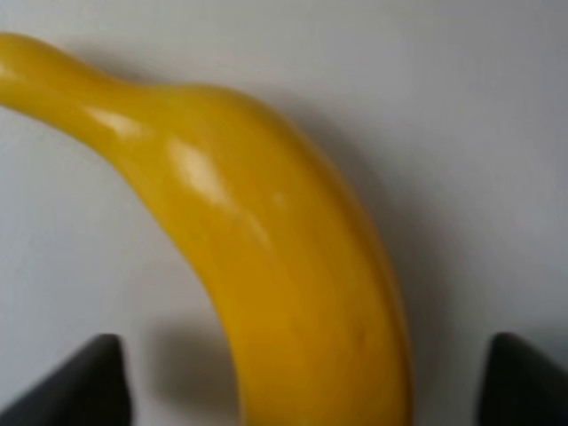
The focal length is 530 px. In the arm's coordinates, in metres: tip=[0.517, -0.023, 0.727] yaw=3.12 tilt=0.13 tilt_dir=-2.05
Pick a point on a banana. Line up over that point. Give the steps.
Banana: at (293, 266)
Where the gripper would land: (303, 354)
Gap right in the image ≈ -0.005 m
Gap up in the image ≈ 0.029 m
Image right, in the arm's axes = (cos(yaw), sin(yaw)) = (cos(3.12), sin(3.12)) = (-1.000, 0.022)
Image up, in the arm's axes = (-sin(yaw), cos(yaw)) = (-0.022, -1.000)
Move = gap right × image right + gap up × image up = -0.005 × (-1.000, 0.022) + 0.029 × (-0.022, -1.000) = (0.004, -0.029) m
Target = tip + move = (0.517, -0.023) + (0.004, -0.029) = (0.521, -0.052) m
Length of the move = √(0.004² + (-0.029)²) = 0.029 m
Lined up already (within 0.02 m)? 0.029 ≥ 0.02, so no
